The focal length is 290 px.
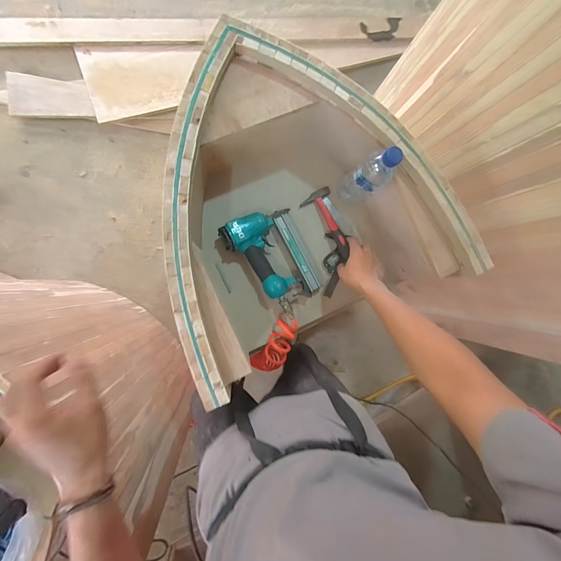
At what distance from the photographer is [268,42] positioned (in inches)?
20.37

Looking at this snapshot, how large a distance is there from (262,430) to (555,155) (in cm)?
69.8

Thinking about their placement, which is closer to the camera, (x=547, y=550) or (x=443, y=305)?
(x=547, y=550)

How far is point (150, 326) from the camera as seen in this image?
1.133 metres

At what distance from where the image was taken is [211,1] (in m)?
1.397

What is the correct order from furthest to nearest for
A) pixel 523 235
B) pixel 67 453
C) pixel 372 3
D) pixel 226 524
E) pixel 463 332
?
pixel 372 3, pixel 463 332, pixel 523 235, pixel 226 524, pixel 67 453

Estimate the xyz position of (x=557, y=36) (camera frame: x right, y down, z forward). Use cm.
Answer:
(45.8, -40.4, 48.3)

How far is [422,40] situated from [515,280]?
30.76 inches

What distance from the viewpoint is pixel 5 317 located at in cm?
59.6

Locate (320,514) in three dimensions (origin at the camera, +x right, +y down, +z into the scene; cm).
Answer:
(3.8, 22.3, 27.9)

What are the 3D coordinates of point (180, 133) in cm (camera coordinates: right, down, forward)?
(-16.9, -24.7, 49.1)

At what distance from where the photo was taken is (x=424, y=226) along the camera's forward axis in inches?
23.78

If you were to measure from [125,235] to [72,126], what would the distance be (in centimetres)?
53.7

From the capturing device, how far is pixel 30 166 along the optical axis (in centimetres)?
127.5

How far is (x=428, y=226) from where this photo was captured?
0.602 metres

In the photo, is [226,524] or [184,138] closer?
[226,524]

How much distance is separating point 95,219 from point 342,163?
1147 mm

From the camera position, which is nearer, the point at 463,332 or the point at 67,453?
the point at 67,453

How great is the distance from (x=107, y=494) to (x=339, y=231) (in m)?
0.630

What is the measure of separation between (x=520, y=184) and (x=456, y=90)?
11.24 inches

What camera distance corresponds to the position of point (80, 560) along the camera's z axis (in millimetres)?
285

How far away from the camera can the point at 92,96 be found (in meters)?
1.265

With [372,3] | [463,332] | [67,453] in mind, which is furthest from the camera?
[372,3]
